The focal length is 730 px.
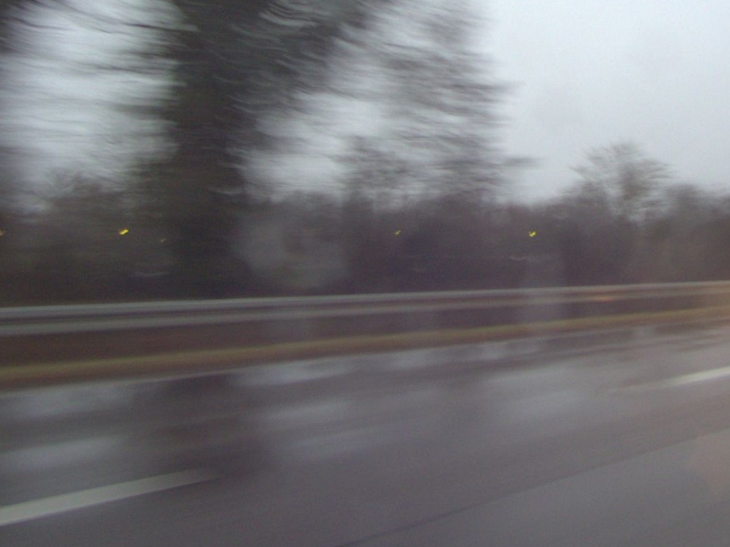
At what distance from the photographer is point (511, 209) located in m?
38.4

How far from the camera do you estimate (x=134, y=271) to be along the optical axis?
3535 cm

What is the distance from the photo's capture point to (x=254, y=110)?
2248 centimetres

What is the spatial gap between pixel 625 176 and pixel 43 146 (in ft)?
109

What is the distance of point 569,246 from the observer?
36723mm

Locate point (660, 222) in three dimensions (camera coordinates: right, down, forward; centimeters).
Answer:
(1578, -264, 3732)

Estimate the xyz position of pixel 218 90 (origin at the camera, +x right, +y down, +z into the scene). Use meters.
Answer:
(-4.23, -5.19, 21.83)

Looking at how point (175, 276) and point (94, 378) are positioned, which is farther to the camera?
point (175, 276)

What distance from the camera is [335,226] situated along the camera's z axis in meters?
36.0

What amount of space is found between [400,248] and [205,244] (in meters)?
15.4

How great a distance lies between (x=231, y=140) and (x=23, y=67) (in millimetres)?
5709

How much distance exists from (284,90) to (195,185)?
4261 millimetres

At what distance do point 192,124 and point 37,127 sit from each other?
417 cm

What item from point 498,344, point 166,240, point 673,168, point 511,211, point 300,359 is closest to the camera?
point 300,359

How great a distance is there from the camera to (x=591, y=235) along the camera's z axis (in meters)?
37.3

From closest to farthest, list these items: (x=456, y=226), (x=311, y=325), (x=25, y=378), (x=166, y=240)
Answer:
1. (x=25, y=378)
2. (x=311, y=325)
3. (x=166, y=240)
4. (x=456, y=226)

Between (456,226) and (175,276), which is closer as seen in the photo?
(175,276)

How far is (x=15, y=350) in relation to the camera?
13.5m

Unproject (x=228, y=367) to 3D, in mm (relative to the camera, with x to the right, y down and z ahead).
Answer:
(-1671, 1128, 9397)

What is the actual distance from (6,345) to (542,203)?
31322 mm

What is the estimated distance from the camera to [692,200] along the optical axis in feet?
122

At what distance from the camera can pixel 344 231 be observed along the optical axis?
117 ft

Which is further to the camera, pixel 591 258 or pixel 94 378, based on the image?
pixel 591 258
